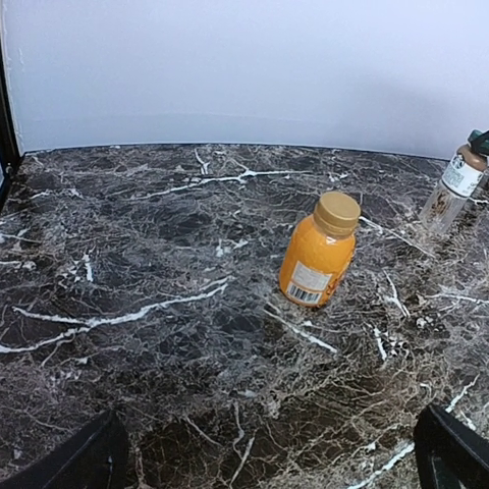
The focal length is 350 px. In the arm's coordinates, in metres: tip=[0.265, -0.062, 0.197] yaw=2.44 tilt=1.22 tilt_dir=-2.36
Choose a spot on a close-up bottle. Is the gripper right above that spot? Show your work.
Close-up bottle: pixel (321, 247)
Where the gripper would land: below the picture
Error right in the picture ≈ 0.071 m
Error up in the picture ≈ 0.190 m
Picture right, in the arm's axes = (cos(yaw), sin(yaw)) = (cos(2.44), sin(2.44)) = (-0.764, 0.645)
Picture up, in the arm's axes = (-sin(yaw), cos(yaw)) = (-0.645, -0.764)
Move = error right * picture right + error up * picture up = 0.071 * (-0.764, 0.645) + 0.190 * (-0.645, -0.764) = (-0.177, -0.099) m
New position = tip + move = (0.265, -0.062) + (-0.177, -0.099) = (0.088, -0.161) m
Length of the move = sqrt((-0.177)^2 + (-0.099)^2) = 0.203 m
Lined up (within 0.02 m)? 0.203 >= 0.02, so no
